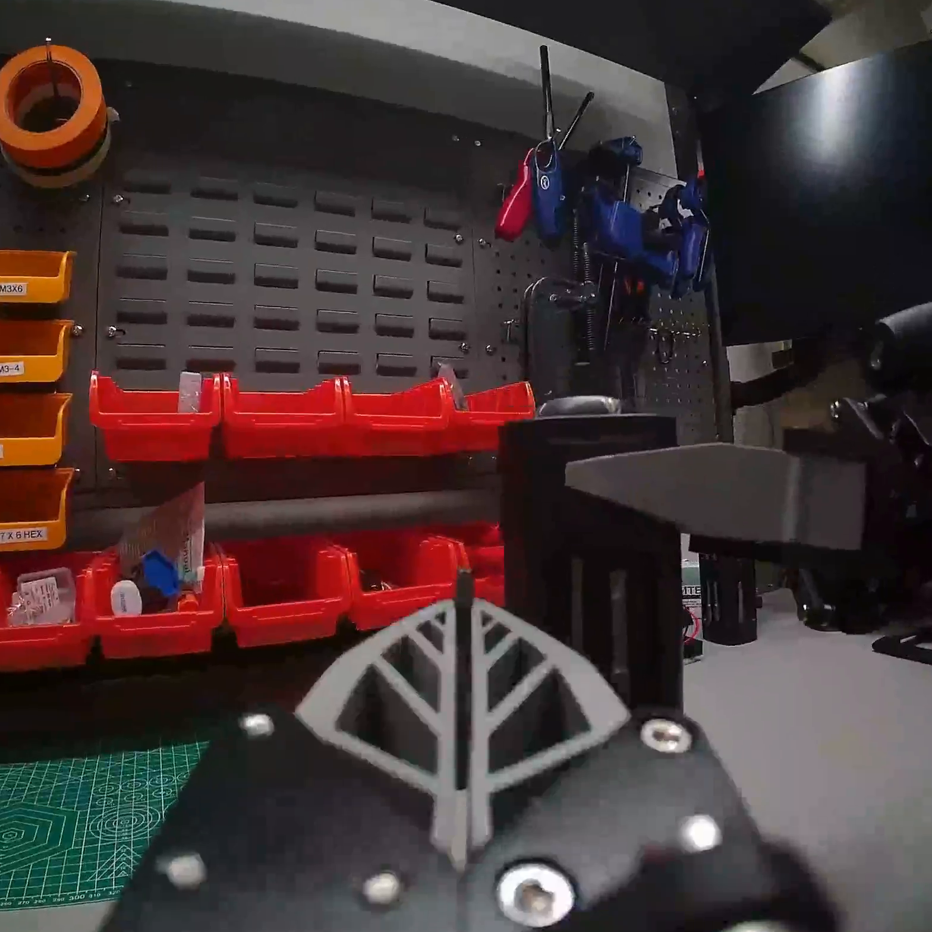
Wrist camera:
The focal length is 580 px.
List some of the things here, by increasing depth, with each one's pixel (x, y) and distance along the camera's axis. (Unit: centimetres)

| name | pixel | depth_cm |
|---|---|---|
| red plastic bin | [188, 629] | 43.9 |
| red plastic bin | [134, 425] | 45.0 |
| red plastic bin | [312, 422] | 51.4 |
| red plastic bin | [416, 421] | 55.9 |
| red plastic bin | [476, 427] | 59.3 |
| red plastic bin | [278, 590] | 61.0 |
| red plastic bin | [482, 542] | 62.8 |
| red plastic bin | [400, 573] | 63.0 |
| blue clamp | [682, 210] | 87.3 |

